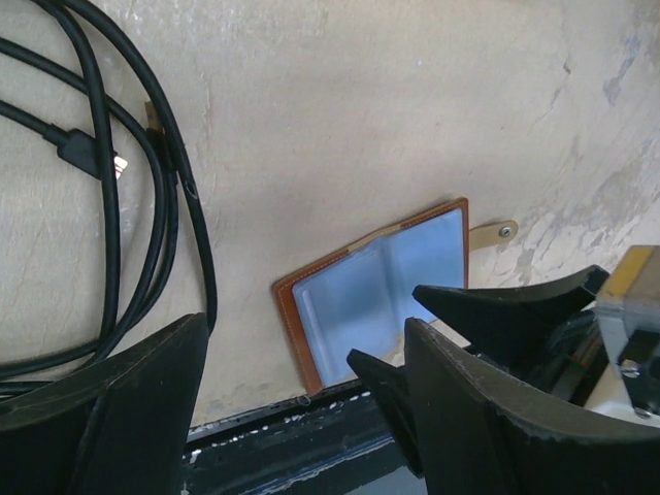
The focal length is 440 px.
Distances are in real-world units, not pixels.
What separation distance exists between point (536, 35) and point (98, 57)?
28.7cm

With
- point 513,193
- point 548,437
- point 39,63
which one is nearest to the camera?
point 548,437

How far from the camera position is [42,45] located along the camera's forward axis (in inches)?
6.82

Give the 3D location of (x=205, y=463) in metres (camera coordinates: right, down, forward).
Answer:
(-0.086, 0.149, 0.303)

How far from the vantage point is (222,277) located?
0.26m

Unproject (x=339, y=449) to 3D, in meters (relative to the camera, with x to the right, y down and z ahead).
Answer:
(0.008, 0.171, 0.374)

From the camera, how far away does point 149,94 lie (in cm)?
18.2

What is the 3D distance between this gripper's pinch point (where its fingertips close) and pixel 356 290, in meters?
0.16

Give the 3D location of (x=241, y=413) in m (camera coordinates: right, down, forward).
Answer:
(-0.062, 0.116, 0.308)

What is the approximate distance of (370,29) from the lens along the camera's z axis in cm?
24.6

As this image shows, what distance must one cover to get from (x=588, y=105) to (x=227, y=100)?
323 millimetres

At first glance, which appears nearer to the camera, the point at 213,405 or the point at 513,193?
the point at 213,405

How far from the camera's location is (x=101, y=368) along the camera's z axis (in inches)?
3.67

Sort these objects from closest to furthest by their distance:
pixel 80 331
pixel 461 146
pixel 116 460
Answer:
pixel 116 460, pixel 80 331, pixel 461 146

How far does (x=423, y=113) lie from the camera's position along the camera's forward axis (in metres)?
0.29

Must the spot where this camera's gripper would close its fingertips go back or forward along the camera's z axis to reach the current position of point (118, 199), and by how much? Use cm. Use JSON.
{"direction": "forward", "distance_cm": 5.1}

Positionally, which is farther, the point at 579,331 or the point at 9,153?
the point at 579,331

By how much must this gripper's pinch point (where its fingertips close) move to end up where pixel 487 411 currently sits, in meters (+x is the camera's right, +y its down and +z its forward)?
(0.035, 0.002, -0.074)

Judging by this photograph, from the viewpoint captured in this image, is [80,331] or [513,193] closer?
[80,331]

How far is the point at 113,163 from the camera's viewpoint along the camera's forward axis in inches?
7.56

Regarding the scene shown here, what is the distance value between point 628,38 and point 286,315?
1.214ft

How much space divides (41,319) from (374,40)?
8.97 inches

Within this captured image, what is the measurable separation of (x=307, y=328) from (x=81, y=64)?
0.19 m

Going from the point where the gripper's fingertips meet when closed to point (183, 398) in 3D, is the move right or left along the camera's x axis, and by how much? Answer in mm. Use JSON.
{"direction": "left", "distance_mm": 31}

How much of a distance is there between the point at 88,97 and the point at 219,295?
0.13m

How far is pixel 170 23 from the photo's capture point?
195 mm

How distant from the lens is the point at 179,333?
11.8 cm
